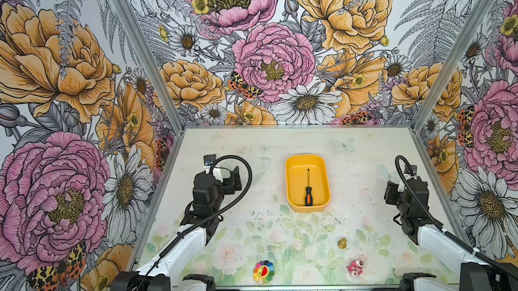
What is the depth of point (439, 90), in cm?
109.2
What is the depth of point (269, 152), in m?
1.14
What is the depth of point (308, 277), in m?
0.81
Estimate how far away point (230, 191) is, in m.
0.79
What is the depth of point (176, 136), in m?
1.27
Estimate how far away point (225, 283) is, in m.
0.79
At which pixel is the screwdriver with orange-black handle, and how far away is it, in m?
(308, 202), 0.941 m
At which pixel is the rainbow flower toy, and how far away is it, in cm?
(264, 271), 80.1 cm
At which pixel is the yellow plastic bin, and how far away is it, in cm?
(297, 164), 109.1 cm
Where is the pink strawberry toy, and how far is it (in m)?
(355, 267), 0.778 m
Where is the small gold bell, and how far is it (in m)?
(342, 244), 0.850 m
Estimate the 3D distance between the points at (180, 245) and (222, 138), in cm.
72.2
